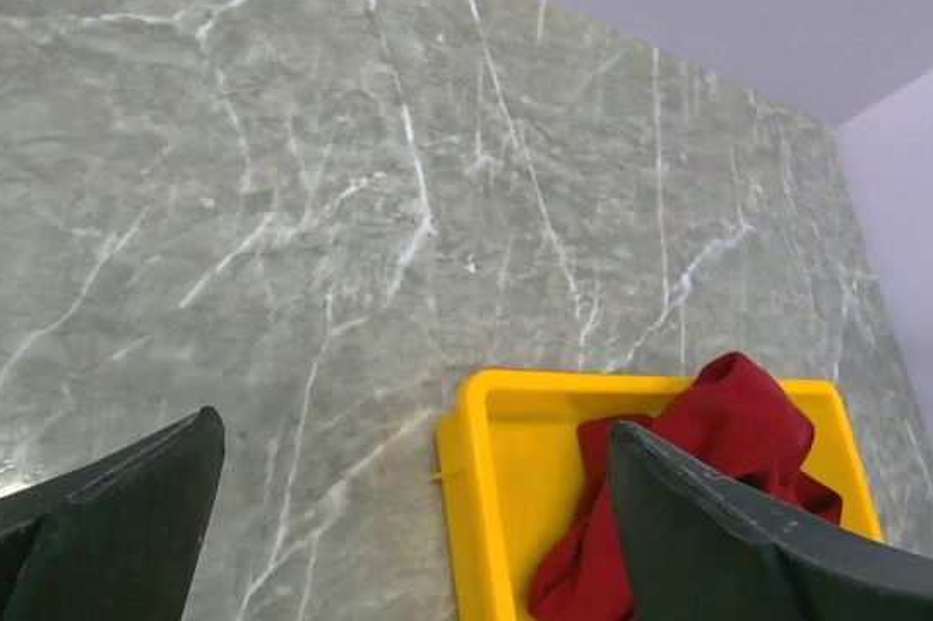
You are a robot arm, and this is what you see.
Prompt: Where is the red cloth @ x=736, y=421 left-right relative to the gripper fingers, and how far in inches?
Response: 7.8in to the right

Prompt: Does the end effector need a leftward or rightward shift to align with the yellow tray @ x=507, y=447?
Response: Right

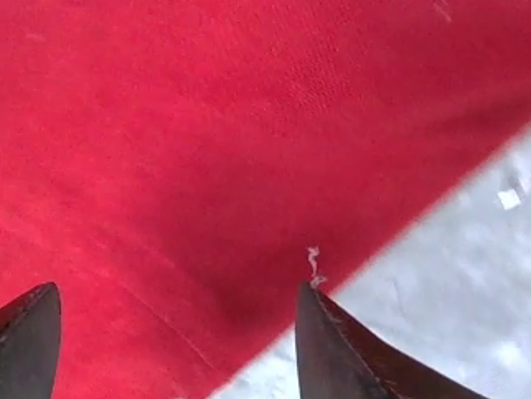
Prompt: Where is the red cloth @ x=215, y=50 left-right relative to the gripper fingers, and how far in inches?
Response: 0.4in to the right

